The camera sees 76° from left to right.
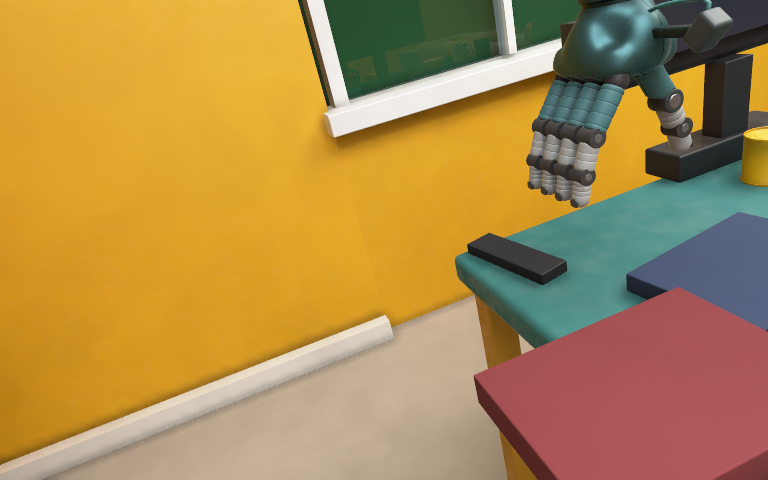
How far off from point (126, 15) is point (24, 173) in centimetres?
52.8

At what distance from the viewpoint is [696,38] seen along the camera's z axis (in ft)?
1.185

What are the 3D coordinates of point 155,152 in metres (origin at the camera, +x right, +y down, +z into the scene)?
(-0.684, -0.262, 1.483)

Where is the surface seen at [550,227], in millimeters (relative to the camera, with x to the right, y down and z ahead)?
(279, -21, 829)

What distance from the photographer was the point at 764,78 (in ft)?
6.992

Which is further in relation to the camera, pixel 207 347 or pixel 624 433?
pixel 207 347

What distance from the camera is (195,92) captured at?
1462 mm

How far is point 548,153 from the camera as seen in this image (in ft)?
1.563

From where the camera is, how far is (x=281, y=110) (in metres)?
1.555

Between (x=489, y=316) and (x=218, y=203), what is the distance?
1.071 meters

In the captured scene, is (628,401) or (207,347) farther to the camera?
(207,347)

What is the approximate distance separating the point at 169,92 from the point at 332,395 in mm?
1087

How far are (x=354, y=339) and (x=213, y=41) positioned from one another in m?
1.100

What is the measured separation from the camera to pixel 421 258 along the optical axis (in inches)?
74.79

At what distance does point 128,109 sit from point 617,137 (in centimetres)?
176.9

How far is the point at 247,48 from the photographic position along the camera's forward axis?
1465mm

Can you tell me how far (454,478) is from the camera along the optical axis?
129.5cm

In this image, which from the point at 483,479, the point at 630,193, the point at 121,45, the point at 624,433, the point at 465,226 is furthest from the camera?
the point at 465,226

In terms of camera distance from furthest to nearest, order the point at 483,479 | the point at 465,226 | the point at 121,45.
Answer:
the point at 465,226 → the point at 121,45 → the point at 483,479

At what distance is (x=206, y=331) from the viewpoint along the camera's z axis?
1727 mm

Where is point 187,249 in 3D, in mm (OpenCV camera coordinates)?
(-639, 31, 1610)

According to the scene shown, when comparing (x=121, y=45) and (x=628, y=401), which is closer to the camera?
(x=628, y=401)

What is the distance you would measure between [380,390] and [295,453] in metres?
0.334
